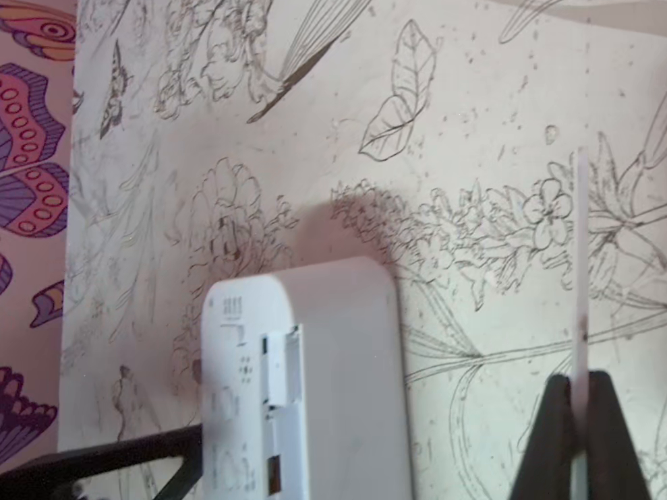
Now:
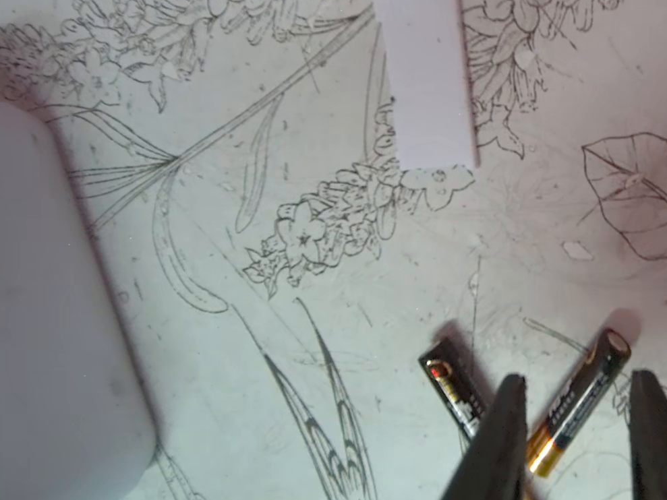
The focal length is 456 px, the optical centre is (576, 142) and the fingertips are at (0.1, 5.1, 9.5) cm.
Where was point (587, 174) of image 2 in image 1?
out of view
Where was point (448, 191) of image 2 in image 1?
out of view
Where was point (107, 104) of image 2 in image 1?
[438, 284]
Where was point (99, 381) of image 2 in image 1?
out of view
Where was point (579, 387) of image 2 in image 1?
out of view
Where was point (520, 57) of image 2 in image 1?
out of view
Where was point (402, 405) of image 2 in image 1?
out of view
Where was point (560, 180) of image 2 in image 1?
out of view
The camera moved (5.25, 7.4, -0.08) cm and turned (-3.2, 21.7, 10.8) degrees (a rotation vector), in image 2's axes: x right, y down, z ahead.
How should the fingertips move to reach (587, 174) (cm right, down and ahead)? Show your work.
Match in image 1: out of view, so can't triangulate
Depth by eye ≈ 13.4 cm
Right of the camera = (x - centre x) * depth / focal length = (587 - 576) * 13.4 / 456 = 0.3 cm
Down from the camera = (y - centre y) * depth / focal length = (174 - 142) * 13.4 / 456 = 0.9 cm
From the fingertips = (right, down, depth) - fingertips = (0.3, 0.9, 13.4) - (0.1, 5.1, 9.5) = (0.2, -4.2, 3.9) cm
Between the fingers? no
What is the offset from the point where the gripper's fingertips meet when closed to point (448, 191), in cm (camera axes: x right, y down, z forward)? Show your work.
Match in image 1: out of view, so can't triangulate
Depth by eye ≈ 14.1 cm
Right of the camera = (x - centre x) * depth / focal length = (448 - 576) * 14.1 / 456 = -4.0 cm
Down from the camera = (y - centre y) * depth / focal length = (191 - 142) * 14.1 / 456 = 1.5 cm
From the fingertips = (right, down, depth) - fingertips = (-4.0, 1.5, 14.1) - (0.1, 5.1, 9.5) = (-4.1, -3.6, 4.6) cm
Between the fingers? no
